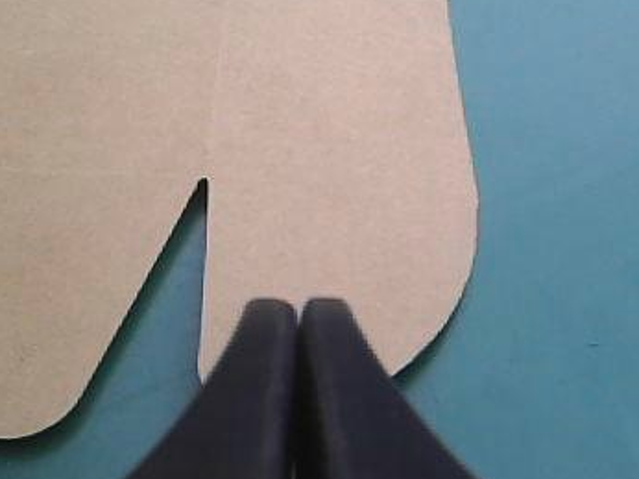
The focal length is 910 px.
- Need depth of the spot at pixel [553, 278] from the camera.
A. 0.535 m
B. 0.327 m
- B
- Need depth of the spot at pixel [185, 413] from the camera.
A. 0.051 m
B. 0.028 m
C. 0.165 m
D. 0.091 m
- D
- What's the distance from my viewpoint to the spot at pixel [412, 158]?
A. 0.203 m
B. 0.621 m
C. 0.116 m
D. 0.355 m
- D
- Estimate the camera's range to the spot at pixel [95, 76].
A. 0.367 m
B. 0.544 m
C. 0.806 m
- A
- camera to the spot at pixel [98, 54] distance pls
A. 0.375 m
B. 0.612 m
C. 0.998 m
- A
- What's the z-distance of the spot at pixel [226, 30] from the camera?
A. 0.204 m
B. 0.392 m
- B
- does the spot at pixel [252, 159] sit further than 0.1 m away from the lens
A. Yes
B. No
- A
